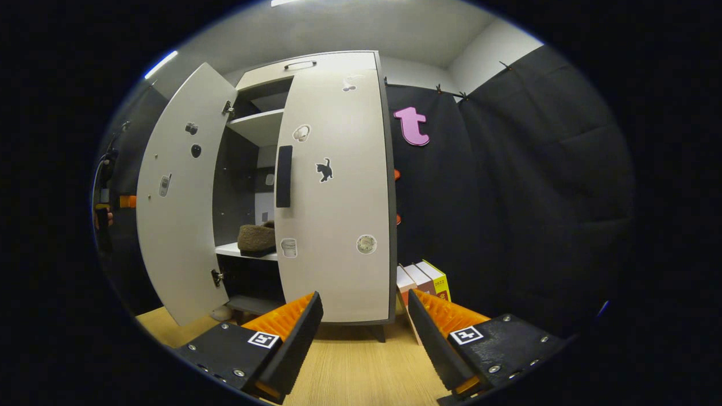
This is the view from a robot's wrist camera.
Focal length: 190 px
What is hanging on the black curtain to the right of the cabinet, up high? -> A pink letter t
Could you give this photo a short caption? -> Gripper facing a half-open pale cabinet
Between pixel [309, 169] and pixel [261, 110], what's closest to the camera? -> pixel [309, 169]
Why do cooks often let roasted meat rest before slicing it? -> Resting helps the meat hold on to its juices when it's cut.
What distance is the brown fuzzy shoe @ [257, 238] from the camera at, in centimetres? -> 39.3
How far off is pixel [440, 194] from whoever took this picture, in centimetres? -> 87.3
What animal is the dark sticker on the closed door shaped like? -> A cat
